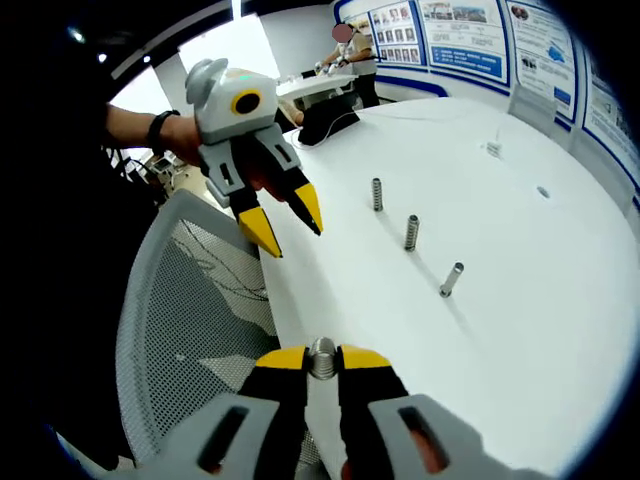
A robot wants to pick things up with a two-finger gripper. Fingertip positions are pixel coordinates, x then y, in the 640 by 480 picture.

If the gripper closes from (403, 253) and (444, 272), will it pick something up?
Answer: No

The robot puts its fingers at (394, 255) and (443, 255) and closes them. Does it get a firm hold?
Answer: No

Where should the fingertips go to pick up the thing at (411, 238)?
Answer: [[388, 233], [434, 238]]

